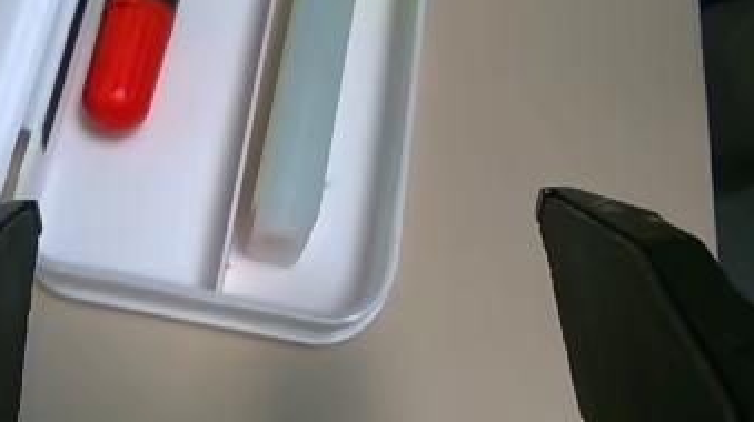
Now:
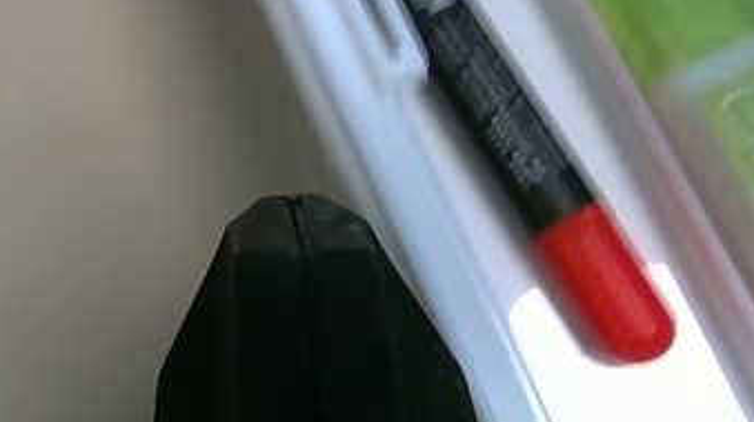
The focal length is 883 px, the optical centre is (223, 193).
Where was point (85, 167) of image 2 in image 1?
out of view
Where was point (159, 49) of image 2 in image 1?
out of view
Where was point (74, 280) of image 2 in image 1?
out of view
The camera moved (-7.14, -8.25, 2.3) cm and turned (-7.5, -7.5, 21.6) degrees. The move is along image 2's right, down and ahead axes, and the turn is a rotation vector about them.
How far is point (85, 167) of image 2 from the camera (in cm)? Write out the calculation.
Match in image 1: out of view, so can't triangulate
Depth ≈ 22.3 cm
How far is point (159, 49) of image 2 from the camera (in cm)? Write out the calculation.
Match in image 1: out of view, so can't triangulate
Depth ≈ 22.9 cm
